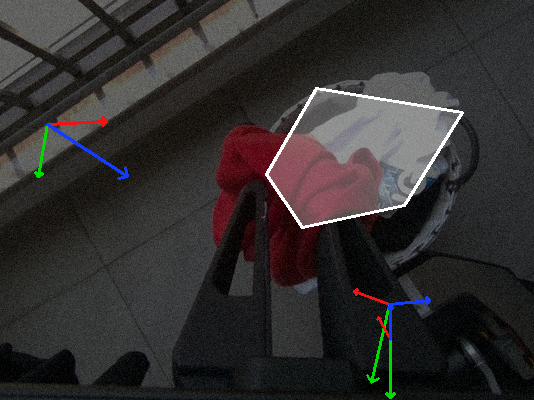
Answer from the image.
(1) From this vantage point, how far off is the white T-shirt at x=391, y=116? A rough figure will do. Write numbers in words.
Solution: six hundred seventy-five millimetres
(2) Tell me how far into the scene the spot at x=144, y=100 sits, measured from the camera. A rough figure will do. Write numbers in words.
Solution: eight hundred forty-two millimetres
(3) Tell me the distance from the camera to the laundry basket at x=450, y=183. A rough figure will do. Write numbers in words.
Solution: six hundred fifty-seven millimetres
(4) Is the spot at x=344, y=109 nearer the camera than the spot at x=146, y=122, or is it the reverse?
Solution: the spot at x=344, y=109
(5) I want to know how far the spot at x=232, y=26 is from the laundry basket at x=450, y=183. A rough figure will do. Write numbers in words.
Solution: five hundred sixty-eight millimetres
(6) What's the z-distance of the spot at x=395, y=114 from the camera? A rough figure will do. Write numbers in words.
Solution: six hundred seventy-one millimetres
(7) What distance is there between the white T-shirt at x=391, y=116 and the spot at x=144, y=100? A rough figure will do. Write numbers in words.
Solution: five hundred fifty-two millimetres
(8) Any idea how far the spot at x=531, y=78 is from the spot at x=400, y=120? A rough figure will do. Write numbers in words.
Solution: five hundred seventy-nine millimetres
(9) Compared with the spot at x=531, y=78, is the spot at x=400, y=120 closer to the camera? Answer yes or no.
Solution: yes
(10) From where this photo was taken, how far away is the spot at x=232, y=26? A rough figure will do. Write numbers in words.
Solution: eight hundred sixteen millimetres
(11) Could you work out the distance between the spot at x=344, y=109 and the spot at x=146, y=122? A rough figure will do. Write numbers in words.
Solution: five hundred thirty-four millimetres
